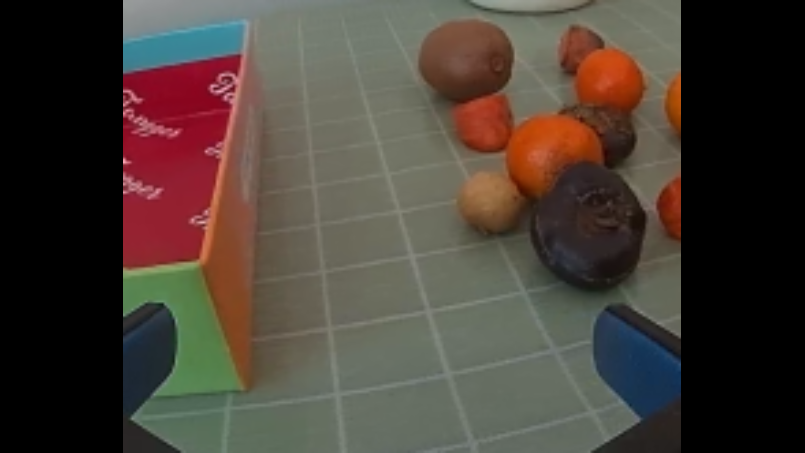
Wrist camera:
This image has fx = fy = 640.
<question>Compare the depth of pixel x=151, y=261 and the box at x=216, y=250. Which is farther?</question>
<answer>Pixel x=151, y=261 is farther.</answer>
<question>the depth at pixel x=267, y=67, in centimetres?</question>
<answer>43.7 cm, roughly.</answer>
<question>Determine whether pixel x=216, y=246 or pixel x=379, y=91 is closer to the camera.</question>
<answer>Pixel x=216, y=246 is nearer.</answer>
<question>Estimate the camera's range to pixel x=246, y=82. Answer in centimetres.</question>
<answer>Its depth is about 30.0 cm.</answer>
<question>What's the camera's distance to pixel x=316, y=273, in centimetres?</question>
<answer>The depth is 25.5 cm.</answer>
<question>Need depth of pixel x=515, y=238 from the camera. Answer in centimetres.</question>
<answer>Approximately 26.1 cm.</answer>
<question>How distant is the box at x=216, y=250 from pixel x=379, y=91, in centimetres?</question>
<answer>That's roughly 22.5 cm.</answer>
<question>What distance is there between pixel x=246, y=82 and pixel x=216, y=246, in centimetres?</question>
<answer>I'd say 14.0 cm.</answer>
